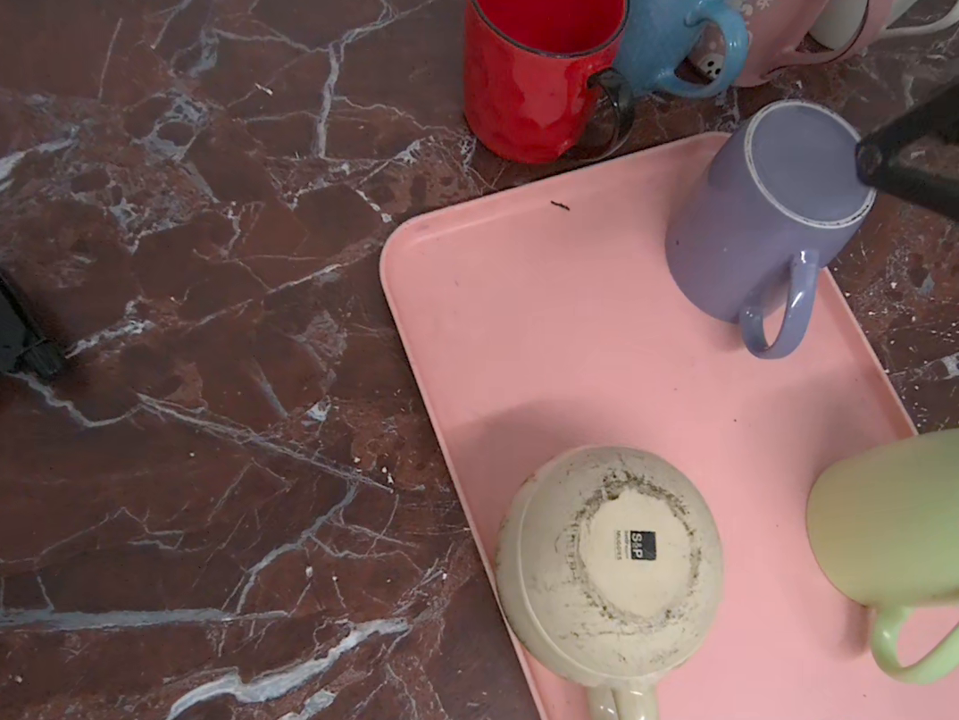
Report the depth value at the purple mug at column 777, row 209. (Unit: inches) Somewhere near 11.7 inches.
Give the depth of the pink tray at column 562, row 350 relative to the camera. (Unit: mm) Maybe 356 millimeters.
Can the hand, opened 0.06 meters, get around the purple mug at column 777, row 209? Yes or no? no
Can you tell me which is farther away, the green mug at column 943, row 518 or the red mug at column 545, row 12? The red mug is farther.
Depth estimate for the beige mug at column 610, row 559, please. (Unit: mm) Somewhere near 236 millimeters.
